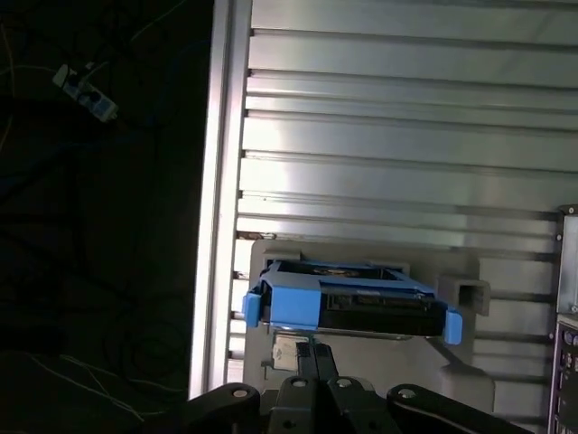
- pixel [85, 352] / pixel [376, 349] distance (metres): 1.217
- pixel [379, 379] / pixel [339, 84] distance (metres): 0.287
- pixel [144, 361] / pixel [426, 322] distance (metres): 1.238
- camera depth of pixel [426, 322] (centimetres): 19.2
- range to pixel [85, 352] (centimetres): 121.4
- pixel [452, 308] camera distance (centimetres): 19.0
